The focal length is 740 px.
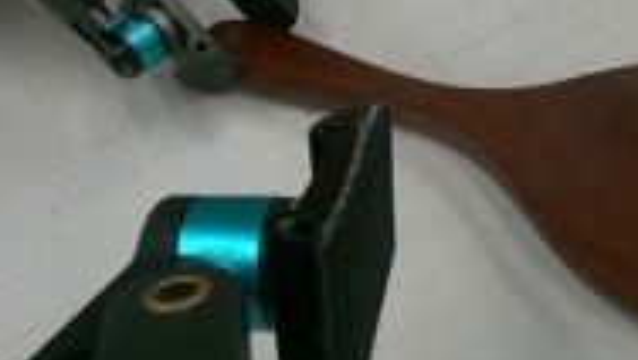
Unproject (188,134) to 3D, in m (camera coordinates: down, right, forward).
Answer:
(-0.015, -0.039, 0.242)

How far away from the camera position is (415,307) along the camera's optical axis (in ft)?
0.572

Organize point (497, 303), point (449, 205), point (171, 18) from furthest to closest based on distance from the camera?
1. point (171, 18)
2. point (449, 205)
3. point (497, 303)

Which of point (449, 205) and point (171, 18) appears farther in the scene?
point (171, 18)

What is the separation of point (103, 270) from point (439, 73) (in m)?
0.109

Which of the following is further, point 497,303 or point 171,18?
point 171,18

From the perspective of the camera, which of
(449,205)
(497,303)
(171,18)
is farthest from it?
(171,18)

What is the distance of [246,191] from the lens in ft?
0.712

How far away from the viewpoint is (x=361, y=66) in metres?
0.222

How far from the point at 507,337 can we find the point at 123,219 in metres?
0.117

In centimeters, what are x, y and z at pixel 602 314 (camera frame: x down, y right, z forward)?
(3.0, 6.2, 15.6)

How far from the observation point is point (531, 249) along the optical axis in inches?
6.81

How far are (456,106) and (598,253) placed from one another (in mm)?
61

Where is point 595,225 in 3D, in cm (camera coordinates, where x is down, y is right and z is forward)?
(1.1, 6.3, 16.2)

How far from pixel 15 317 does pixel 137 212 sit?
0.039 m

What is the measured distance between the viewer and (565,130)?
7.14 inches

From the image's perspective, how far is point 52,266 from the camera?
0.728 ft

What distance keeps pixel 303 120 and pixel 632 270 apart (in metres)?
0.111

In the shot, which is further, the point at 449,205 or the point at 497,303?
the point at 449,205

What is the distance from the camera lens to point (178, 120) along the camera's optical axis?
0.247m

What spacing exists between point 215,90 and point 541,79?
101mm

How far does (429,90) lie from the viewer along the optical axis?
0.207 m

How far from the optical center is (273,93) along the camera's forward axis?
0.240 metres
